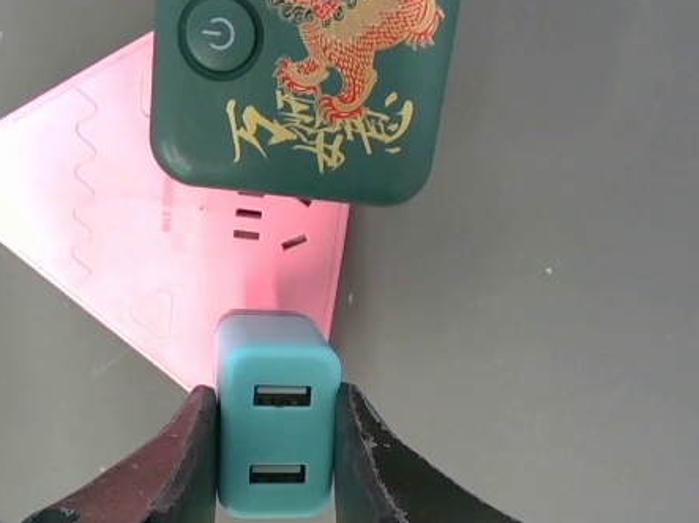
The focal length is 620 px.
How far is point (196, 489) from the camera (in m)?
0.10
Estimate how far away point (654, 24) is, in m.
0.18
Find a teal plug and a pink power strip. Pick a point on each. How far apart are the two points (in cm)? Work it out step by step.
Teal plug: pixel (276, 353), depth ≈ 12.6 cm
Pink power strip: pixel (92, 232), depth ≈ 18.2 cm
Difference in the image plane ≈ 6.5 cm
Depth difference = 18.2 − 12.6 = 5.6 cm
Straight-line distance = √(difference in the image plane² + depth difference²) = √(6.5² + 5.6²) = 8.6 cm
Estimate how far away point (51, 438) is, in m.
0.25
